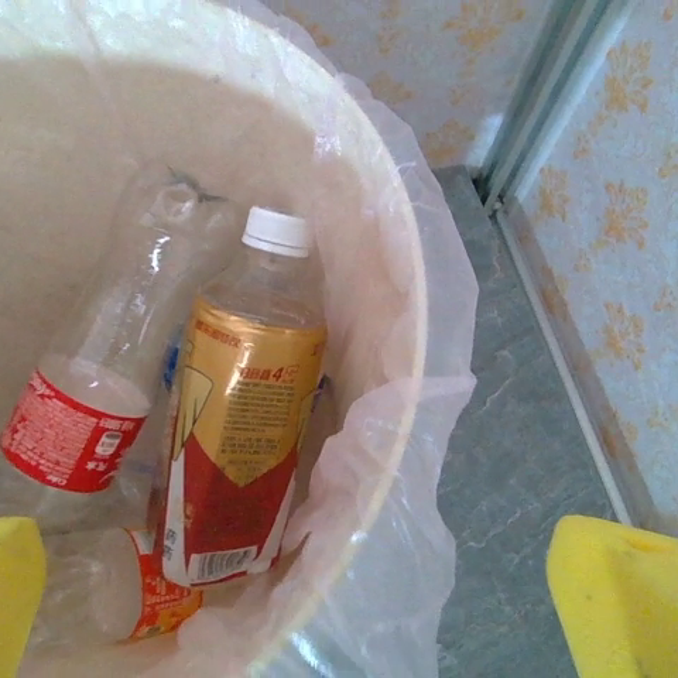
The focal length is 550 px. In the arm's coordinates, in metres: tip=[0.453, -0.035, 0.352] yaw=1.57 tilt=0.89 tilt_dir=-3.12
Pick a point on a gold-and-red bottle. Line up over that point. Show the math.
Gold-and-red bottle: at (247, 424)
Where the gripper would land: (300, 557)
Error right in the image ≈ -0.024 m
Error up in the image ≈ 0.059 m
Image right, in the arm's axes = (cos(yaw), sin(yaw)) = (cos(1.57), sin(1.57)) = (0.001, 1.000)
Image up, in the arm's axes = (-sin(yaw), cos(yaw)) = (-1.000, 0.001)
Move = error right * image right + error up * image up = -0.024 * (0.001, 1.000) + 0.059 * (-1.000, 0.001) = (-0.059, -0.024) m
Goal = tip + move = (0.453, -0.035) + (-0.059, -0.024) = (0.394, -0.059) m
Distance to move = sqrt((-0.059)^2 + (-0.024)^2) = 0.064 m
Lined up before moving (within 0.02 m)? 0.064 >= 0.02, so no
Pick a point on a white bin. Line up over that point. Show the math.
White bin: at (401, 283)
Where the gripper would land: (300, 557)
Error right in the image ≈ 0.030 m
Error up in the image ≈ 0.074 m
Image right, in the arm's axes = (cos(yaw), sin(yaw)) = (cos(1.57), sin(1.57)) = (0.001, 1.000)
Image up, in the arm's axes = (-sin(yaw), cos(yaw)) = (-1.000, 0.001)
Move = error right * image right + error up * image up = 0.030 * (0.001, 1.000) + 0.074 * (-1.000, 0.001) = (-0.074, 0.030) m
Goal = tip + move = (0.453, -0.035) + (-0.074, 0.030) = (0.379, -0.005) m
Distance to move = sqrt((-0.074)^2 + 0.030^2) = 0.080 m
Lined up before moving (within 0.02 m)? 0.080 >= 0.02, so no
